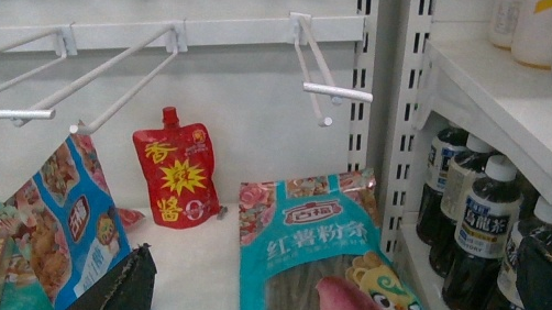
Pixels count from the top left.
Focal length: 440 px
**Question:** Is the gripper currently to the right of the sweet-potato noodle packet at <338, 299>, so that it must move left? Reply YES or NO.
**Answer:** NO

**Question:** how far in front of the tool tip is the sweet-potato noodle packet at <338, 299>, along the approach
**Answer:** 9.3 in

